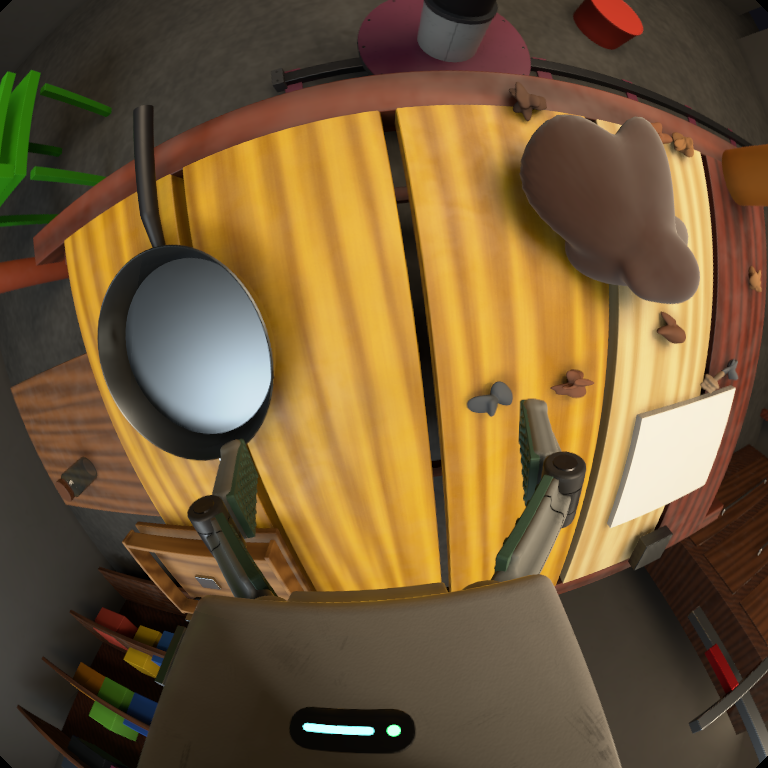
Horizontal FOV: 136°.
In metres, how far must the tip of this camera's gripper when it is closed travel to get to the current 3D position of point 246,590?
0.096

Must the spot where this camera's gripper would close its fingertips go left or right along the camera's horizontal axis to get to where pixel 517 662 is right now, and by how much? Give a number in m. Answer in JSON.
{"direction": "right", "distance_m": 0.022}

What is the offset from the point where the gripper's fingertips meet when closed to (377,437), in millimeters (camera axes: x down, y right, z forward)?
(32, -6, 208)

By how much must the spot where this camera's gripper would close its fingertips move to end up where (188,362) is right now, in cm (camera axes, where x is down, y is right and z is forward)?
(-5.4, -22.5, 16.9)

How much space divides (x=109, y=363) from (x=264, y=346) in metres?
0.213

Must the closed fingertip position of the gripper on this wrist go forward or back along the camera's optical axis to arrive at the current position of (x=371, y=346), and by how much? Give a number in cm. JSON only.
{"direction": "forward", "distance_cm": 17.0}

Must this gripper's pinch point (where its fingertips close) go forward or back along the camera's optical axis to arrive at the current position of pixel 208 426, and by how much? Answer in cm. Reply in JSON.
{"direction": "forward", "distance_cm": 19.9}

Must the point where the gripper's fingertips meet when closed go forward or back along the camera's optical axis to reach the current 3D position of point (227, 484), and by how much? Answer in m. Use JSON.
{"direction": "back", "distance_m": 0.040}

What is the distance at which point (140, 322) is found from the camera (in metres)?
0.306

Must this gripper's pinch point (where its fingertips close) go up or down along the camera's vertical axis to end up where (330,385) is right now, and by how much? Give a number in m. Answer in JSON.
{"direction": "up", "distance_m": 0.027}

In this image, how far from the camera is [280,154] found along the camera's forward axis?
0.252m

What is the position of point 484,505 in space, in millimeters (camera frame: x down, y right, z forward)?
(166, 137, 405)

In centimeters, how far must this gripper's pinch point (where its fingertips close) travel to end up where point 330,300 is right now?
19.6

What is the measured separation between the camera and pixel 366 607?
0.050 m

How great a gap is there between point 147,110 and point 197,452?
0.379m

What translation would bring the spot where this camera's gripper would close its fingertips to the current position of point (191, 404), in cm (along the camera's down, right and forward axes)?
(-0.4, -23.3, 18.9)

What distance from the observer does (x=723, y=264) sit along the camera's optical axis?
10.66 inches

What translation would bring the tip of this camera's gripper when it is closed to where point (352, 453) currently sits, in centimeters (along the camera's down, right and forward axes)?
(5.3, -3.6, 21.6)

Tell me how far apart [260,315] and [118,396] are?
0.235 meters

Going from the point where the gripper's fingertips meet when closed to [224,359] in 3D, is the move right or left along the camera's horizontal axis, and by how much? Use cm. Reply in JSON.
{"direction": "left", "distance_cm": 17.4}
